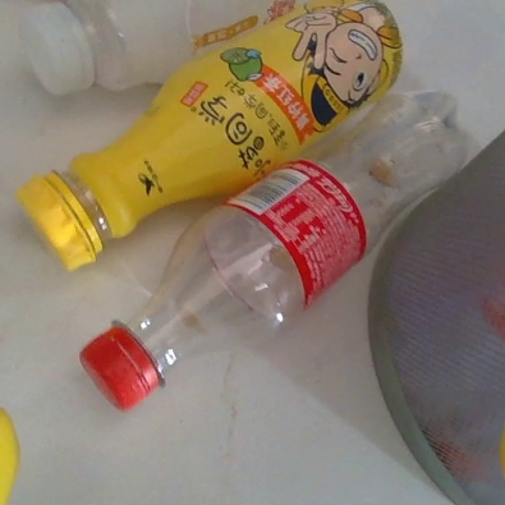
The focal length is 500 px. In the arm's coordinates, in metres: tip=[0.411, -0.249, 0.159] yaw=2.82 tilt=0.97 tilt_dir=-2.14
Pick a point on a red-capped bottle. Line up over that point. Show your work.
Red-capped bottle: pixel (274, 253)
Where the gripper would land: (147, 472)
Error right in the image: about 0.036 m
Error up in the image: about 0.079 m
Image right, in the arm's axes = (cos(yaw), sin(yaw)) = (cos(2.82), sin(2.82)) = (-0.949, 0.316)
Image up, in the arm's axes = (-sin(yaw), cos(yaw)) = (-0.316, -0.949)
Move = error right * image right + error up * image up = 0.036 * (-0.949, 0.316) + 0.079 * (-0.316, -0.949) = (-0.059, -0.064) m
Goal = tip + move = (0.411, -0.249) + (-0.059, -0.064) = (0.352, -0.313) m
Length of the move = sqrt((-0.059)^2 + (-0.064)^2) = 0.087 m
Lined up before moving (within 0.02 m)? 0.087 >= 0.02, so no
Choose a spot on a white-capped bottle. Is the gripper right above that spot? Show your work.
White-capped bottle: pixel (160, 17)
Where the gripper would land: (147, 472)
Error right in the image: about -0.021 m, ignoring height (the point only appears right of the landing spot because of the viewpoint)
Error up in the image: about 0.194 m
Image right, in the arm's axes = (cos(yaw), sin(yaw)) = (cos(2.82), sin(2.82)) = (-0.949, 0.316)
Image up, in the arm's axes = (-sin(yaw), cos(yaw)) = (-0.316, -0.949)
Move = error right * image right + error up * image up = -0.021 * (-0.949, 0.316) + 0.194 * (-0.316, -0.949) = (-0.041, -0.191) m
Goal = tip + move = (0.411, -0.249) + (-0.041, -0.191) = (0.370, -0.440) m
Length of the move = sqrt((-0.041)^2 + (-0.191)^2) = 0.195 m
Lined up (within 0.02 m)? 0.195 >= 0.02, so no
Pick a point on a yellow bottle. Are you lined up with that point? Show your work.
Yellow bottle: pixel (237, 119)
Where the gripper would land: (147, 472)
Error right in the image: about 0.018 m
Error up in the image: about 0.141 m
Image right, in the arm's axes = (cos(yaw), sin(yaw)) = (cos(2.82), sin(2.82)) = (-0.949, 0.316)
Image up, in the arm's axes = (-sin(yaw), cos(yaw)) = (-0.316, -0.949)
Move = error right * image right + error up * image up = 0.018 * (-0.949, 0.316) + 0.141 * (-0.316, -0.949) = (-0.062, -0.128) m
Goal = tip + move = (0.411, -0.249) + (-0.062, -0.128) = (0.349, -0.377) m
Length of the move = sqrt((-0.062)^2 + (-0.128)^2) = 0.142 m
Lined up (within 0.02 m)? 0.142 >= 0.02, so no
